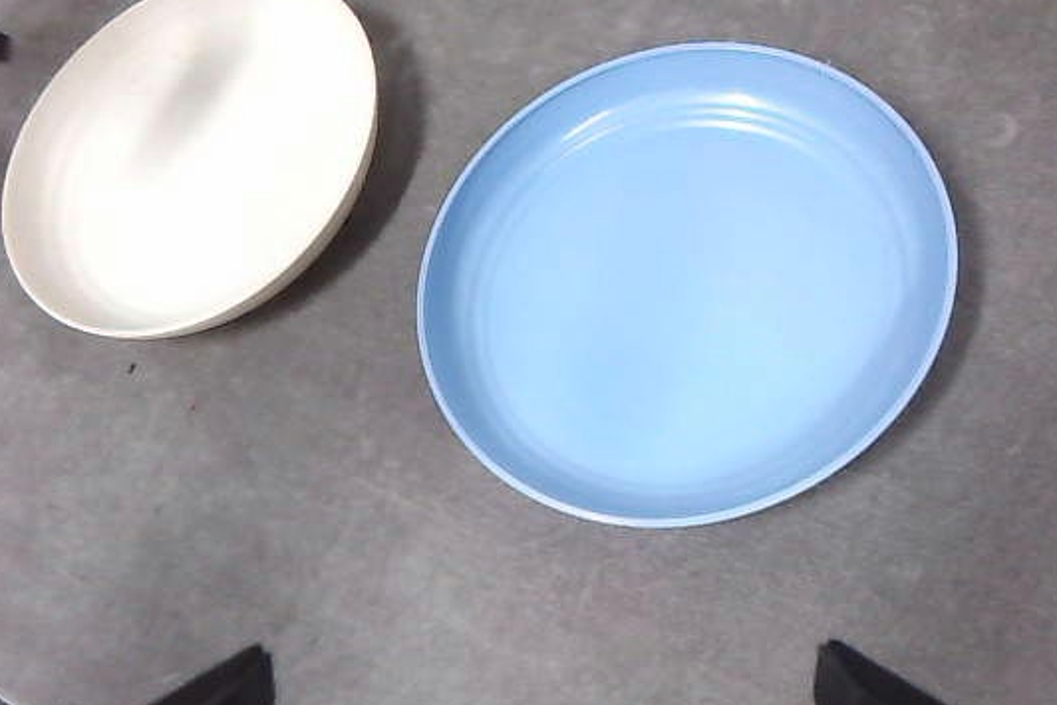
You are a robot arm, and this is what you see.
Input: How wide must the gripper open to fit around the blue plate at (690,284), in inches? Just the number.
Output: 7.9
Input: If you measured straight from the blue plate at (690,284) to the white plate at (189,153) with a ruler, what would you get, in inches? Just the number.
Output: 10.4
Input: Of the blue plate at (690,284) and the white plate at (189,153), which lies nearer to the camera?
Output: blue plate
